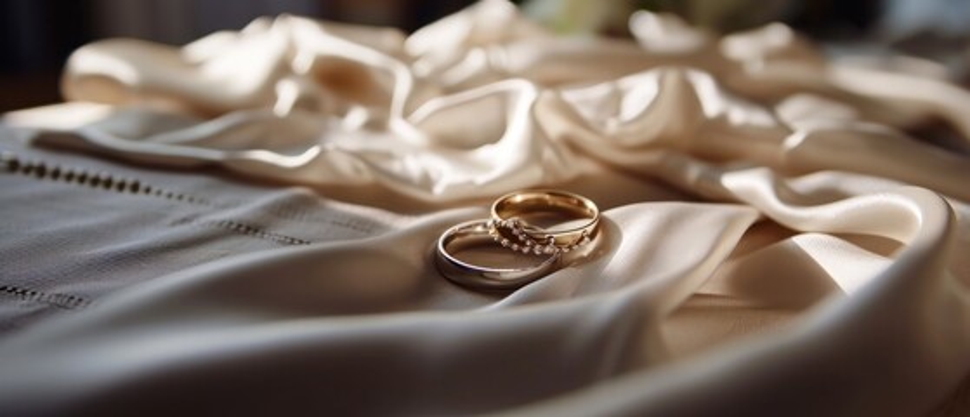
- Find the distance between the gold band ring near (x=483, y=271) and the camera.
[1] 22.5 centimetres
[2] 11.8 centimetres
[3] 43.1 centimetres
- [1]
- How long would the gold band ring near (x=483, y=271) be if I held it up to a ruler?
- 2.0 centimetres
